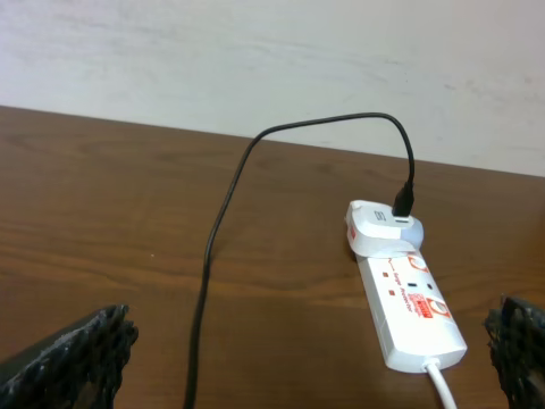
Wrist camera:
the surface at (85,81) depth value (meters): 0.578
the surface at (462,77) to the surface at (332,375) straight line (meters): 0.501
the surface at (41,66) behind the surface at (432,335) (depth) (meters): 0.291
